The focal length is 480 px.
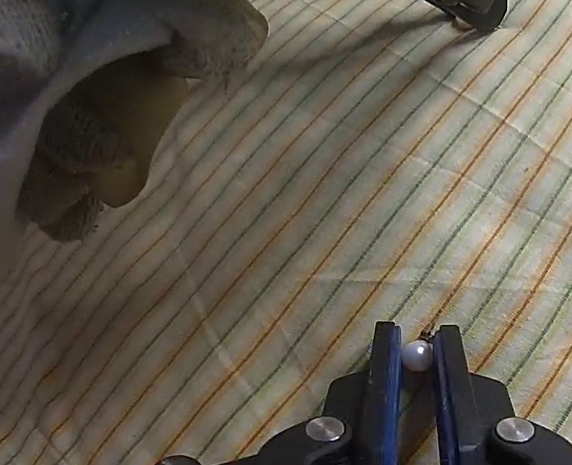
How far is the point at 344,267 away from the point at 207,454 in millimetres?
71

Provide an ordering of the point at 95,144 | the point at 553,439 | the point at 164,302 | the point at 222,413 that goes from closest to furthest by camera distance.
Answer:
the point at 553,439, the point at 95,144, the point at 222,413, the point at 164,302

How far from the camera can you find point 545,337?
4.50 inches

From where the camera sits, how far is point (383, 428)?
0.08m

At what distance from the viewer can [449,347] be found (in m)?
0.11

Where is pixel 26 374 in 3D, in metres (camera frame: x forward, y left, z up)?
(0.167, 0.108, -0.056)

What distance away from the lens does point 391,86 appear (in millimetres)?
162

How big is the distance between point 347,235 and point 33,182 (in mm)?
91

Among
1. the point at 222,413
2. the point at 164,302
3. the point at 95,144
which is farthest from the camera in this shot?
the point at 164,302

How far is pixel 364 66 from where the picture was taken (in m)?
0.17

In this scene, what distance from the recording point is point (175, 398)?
0.471 feet

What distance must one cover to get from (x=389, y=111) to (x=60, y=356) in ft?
0.50

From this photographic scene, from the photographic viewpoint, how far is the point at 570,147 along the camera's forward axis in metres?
0.13

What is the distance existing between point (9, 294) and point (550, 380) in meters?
0.21

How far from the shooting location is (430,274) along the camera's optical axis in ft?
0.43

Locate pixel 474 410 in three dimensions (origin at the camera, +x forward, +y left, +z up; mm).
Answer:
(83, -35, -35)

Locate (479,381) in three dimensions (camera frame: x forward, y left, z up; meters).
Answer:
(0.093, -0.040, -0.032)

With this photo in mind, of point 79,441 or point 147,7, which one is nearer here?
point 147,7

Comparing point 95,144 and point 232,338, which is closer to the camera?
point 95,144

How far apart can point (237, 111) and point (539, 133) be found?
0.11 meters

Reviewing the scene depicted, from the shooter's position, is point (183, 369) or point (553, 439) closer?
point (553, 439)

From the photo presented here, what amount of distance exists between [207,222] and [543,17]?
150mm

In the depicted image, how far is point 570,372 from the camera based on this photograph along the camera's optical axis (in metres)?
0.11
